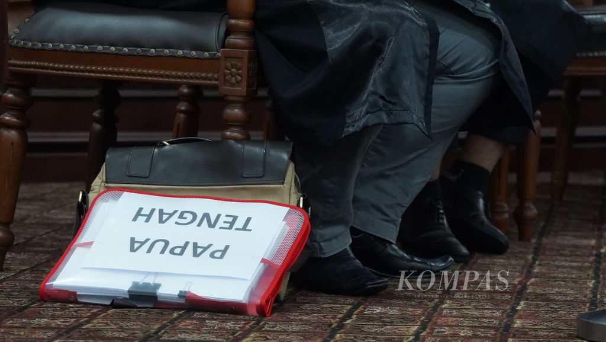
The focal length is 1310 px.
Measured end to end, the white paper sheet @ <184, 236> is approximately 0.29m.
The khaki canvas bag is roughly 0.31m across.
Of the black sock @ <469, 175> and the khaki canvas bag, the more distant from the viewpoint is the black sock.
The estimate for the length of the red document folder is 0.38m.
